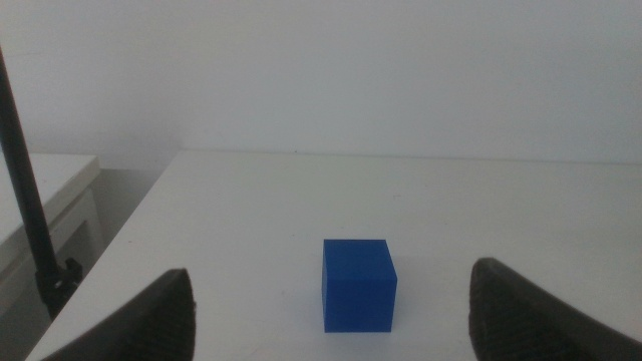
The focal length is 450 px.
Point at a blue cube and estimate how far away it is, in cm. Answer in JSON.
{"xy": [359, 275], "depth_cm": 32.1}
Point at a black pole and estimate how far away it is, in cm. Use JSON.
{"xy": [56, 280], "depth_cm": 48.5}
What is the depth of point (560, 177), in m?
0.60
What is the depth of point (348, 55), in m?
0.58
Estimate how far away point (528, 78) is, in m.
0.59
